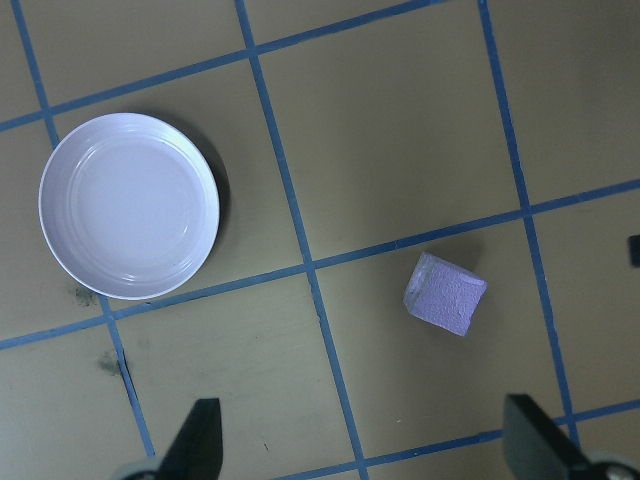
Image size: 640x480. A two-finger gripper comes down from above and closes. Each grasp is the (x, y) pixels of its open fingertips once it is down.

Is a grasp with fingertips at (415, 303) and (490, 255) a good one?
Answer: No

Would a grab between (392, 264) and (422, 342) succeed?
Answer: No

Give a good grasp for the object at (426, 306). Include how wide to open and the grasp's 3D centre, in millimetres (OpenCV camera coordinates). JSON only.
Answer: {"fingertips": [[402, 311], [481, 272]], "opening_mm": 89, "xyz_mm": [119, 56, 473]}

